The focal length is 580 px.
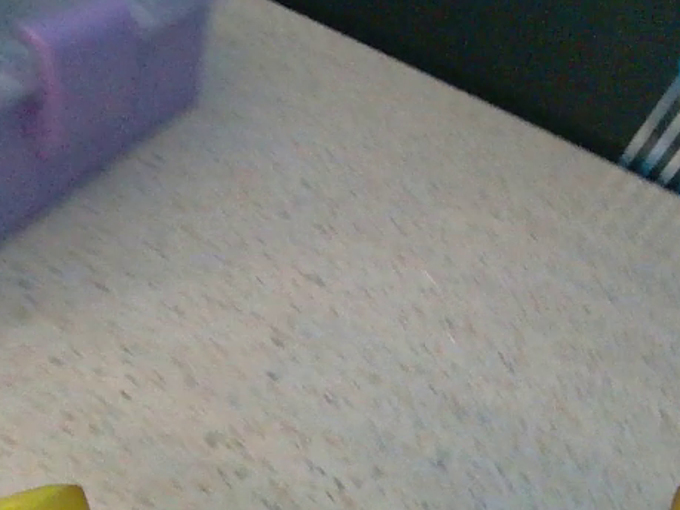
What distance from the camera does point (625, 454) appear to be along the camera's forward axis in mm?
248

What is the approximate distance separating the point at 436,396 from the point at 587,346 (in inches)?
4.08

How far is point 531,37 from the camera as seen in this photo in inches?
18.59

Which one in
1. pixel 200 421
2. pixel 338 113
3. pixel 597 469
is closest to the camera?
pixel 200 421

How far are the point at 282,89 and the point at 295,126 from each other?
0.045 meters

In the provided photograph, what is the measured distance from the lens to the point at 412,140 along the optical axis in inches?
15.83

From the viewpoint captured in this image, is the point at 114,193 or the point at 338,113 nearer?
the point at 114,193

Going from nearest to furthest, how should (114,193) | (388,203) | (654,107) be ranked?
(114,193) < (388,203) < (654,107)

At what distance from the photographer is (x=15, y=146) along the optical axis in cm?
21.7

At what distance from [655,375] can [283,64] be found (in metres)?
0.317

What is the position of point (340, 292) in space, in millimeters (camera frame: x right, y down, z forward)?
(0, 18, 273)

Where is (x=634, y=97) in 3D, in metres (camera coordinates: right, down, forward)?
(0.239, -0.128, 0.466)

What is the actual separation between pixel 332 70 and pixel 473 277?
0.215m

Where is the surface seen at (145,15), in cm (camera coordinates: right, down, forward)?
(-8.1, -10.0, 25.5)

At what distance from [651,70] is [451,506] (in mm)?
397

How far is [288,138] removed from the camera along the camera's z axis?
0.358m

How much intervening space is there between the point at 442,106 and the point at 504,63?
0.082 m

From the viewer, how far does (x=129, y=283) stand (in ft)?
0.797

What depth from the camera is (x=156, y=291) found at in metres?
0.244

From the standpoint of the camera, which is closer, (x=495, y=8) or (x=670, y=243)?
(x=670, y=243)

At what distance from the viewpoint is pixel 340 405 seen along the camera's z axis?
22.7 cm

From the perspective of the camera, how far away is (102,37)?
23.0 centimetres

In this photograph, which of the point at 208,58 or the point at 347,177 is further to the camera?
the point at 208,58
